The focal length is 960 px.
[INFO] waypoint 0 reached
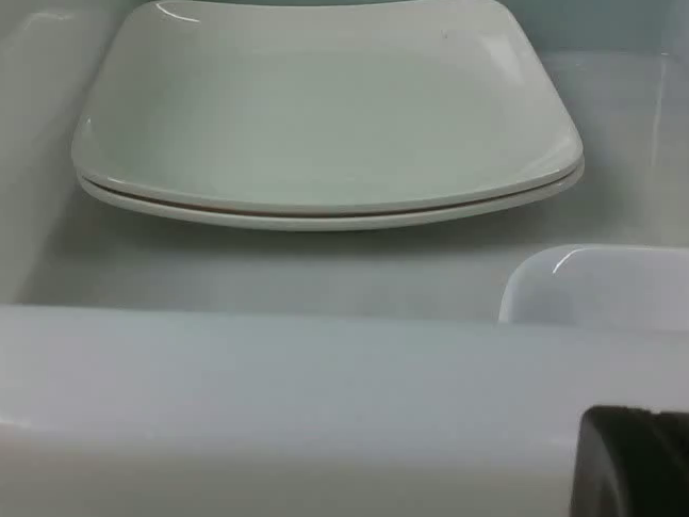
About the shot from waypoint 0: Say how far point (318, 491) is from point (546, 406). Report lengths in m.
approx. 0.034m

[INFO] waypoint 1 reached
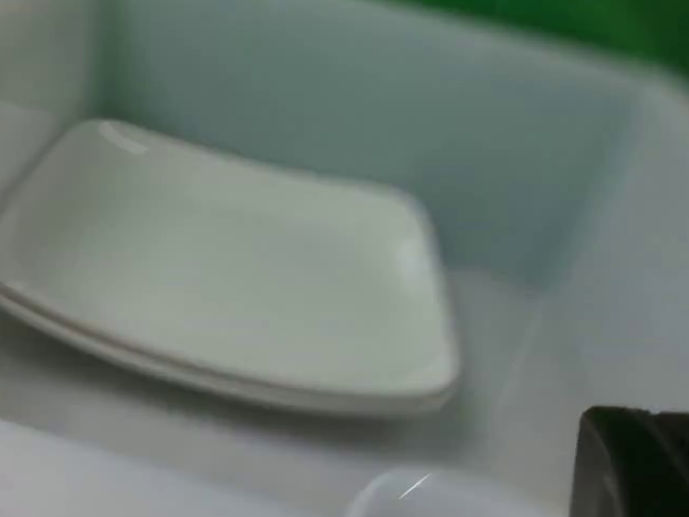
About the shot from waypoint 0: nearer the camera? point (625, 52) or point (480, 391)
point (480, 391)

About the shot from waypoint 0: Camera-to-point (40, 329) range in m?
approx. 0.149m

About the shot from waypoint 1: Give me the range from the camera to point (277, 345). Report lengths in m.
approx. 0.453m

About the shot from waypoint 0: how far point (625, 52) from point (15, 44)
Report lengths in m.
approx. 0.375m

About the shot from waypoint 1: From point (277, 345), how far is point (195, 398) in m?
approx. 0.047m

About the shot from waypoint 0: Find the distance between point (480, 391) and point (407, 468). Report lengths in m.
approx. 0.016m

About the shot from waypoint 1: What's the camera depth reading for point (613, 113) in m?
approx. 0.613m

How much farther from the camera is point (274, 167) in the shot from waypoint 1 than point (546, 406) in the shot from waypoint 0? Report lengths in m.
0.480m

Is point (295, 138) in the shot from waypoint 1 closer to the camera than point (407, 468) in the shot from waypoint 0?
no

